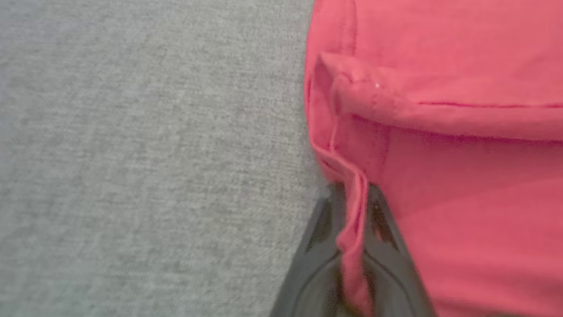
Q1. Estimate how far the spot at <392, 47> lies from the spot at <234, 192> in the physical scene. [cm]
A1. About 8.6 cm

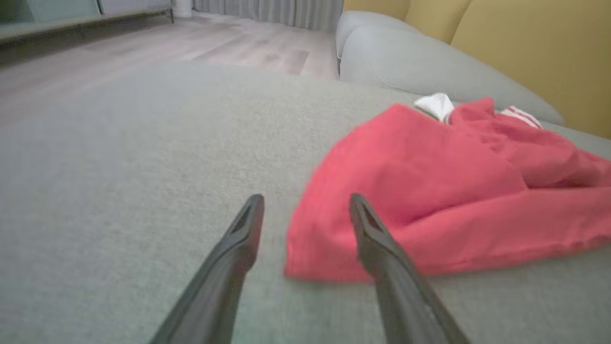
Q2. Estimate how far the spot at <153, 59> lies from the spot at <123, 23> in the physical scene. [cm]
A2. About 117.5 cm

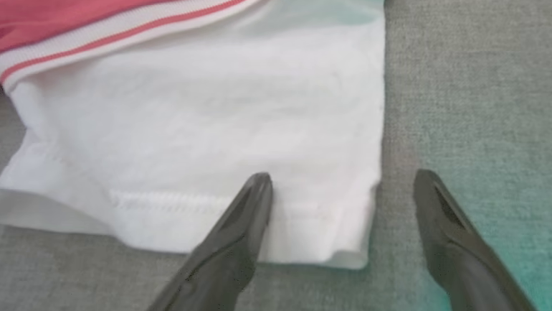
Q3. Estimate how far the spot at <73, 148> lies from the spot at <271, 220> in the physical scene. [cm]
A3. About 7.5 cm

